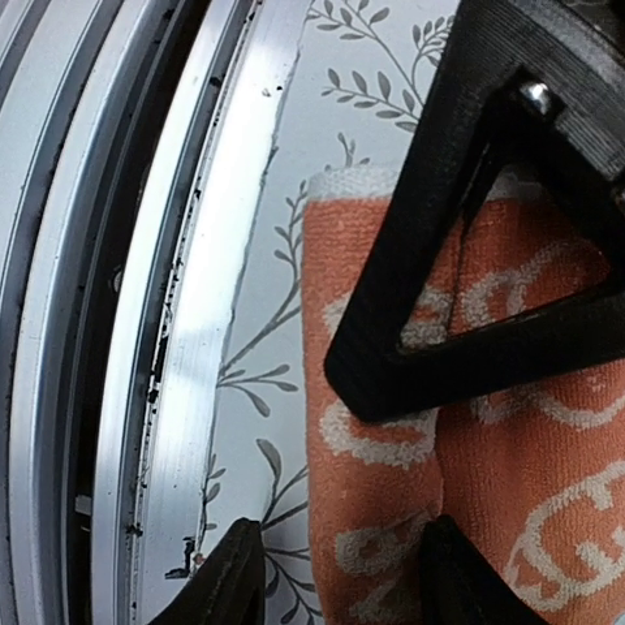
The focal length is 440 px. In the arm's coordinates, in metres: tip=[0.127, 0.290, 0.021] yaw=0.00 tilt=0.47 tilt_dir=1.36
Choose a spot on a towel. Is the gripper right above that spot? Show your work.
Towel: pixel (595, 482)
Going straight down, the gripper lands at: (341, 536)
Error right in the image ≈ 0.066 m
Error up in the image ≈ 0.006 m
Image right, in the arm's axes = (cos(yaw), sin(yaw)) = (cos(0.00), sin(0.00)) = (1.000, 0.000)
Image up, in the arm's axes = (-sin(yaw), cos(yaw)) = (0.000, 1.000)
Move = error right * image right + error up * image up = 0.066 * (1.000, 0.000) + 0.006 * (0.000, 1.000) = (0.066, 0.006) m
Goal = tip + move = (0.127, 0.290) + (0.066, 0.006) = (0.193, 0.296) m
Distance to move = sqrt(0.066^2 + 0.006^2) = 0.066 m
Lined up (within 0.02 m)? 0.066 >= 0.02, so no
